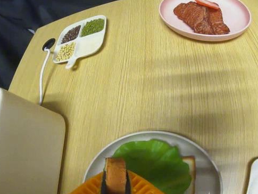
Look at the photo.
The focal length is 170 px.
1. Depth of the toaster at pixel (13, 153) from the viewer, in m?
0.200
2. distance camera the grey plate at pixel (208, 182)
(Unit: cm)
19.6
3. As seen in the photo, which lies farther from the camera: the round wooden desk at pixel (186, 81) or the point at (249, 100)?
round wooden desk at pixel (186, 81)
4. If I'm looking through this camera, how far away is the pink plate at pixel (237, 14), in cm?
30.2
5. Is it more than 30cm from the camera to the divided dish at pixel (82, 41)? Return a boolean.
true
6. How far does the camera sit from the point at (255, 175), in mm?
176
